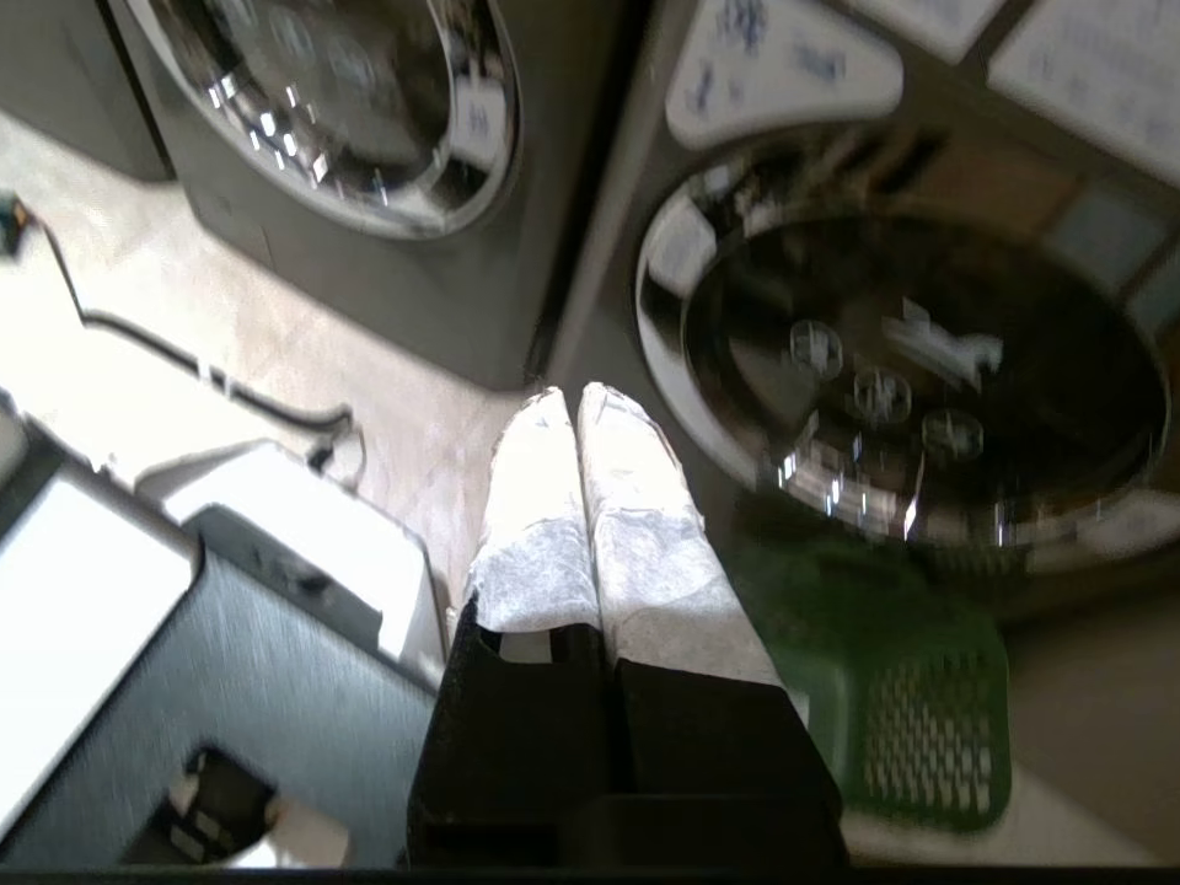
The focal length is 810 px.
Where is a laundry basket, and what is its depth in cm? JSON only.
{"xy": [886, 688], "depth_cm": 112.9}
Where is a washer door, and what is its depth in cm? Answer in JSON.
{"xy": [906, 381], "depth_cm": 73.2}
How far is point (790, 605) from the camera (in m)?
1.09
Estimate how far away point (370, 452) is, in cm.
126.4
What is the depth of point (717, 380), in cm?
86.9
